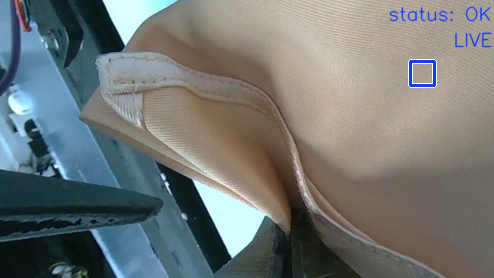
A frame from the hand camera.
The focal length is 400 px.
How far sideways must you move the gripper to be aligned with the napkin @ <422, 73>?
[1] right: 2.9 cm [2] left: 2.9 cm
[1] right: 2.9 cm
